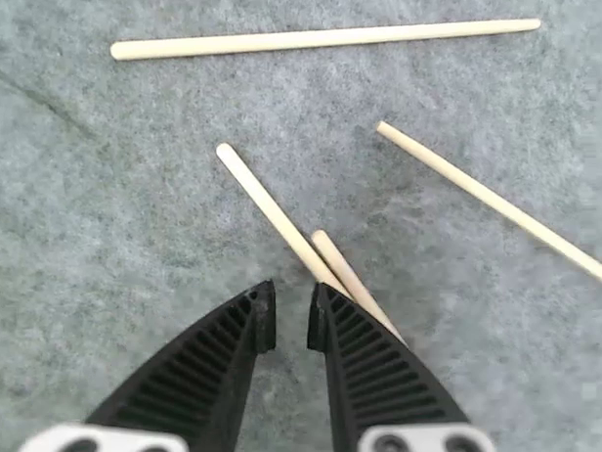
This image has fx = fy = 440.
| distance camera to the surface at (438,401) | 9 centimetres |
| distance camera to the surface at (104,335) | 14 centimetres |
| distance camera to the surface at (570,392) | 20 centimetres |
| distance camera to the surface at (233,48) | 16 centimetres |
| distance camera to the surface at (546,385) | 19 centimetres |
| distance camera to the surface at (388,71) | 19 centimetres |
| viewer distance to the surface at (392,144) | 18 centimetres |
